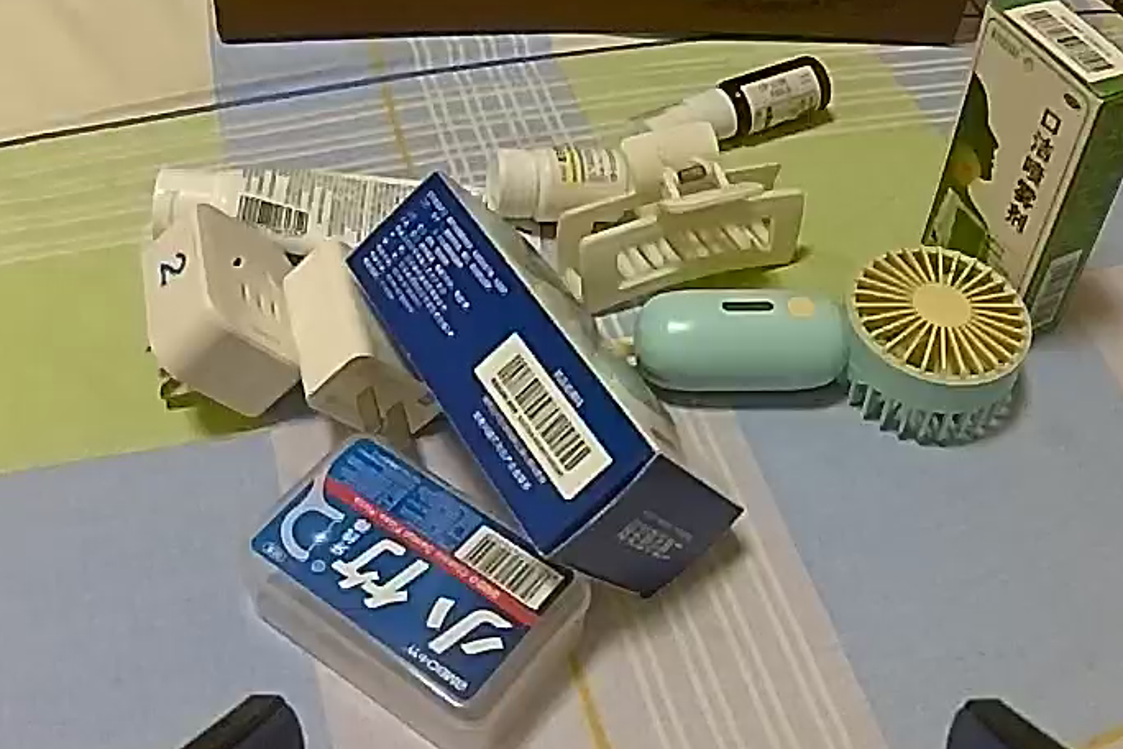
Q1. As the camera sees it, on which side, left or right, is the white plug adapters free to be touched without a sideways swipe also catching the toothed white clip?
A1. Left

Q2. Cutting the photo along a vertical line between the white plug adapters and the toothed white clip, which half, right or left, would the white plug adapters end up in?
A2. Left

Q3. Because of the checked cloth at x=0, y=426, which side of the frame is the risky lane, right or left?
A3. Left

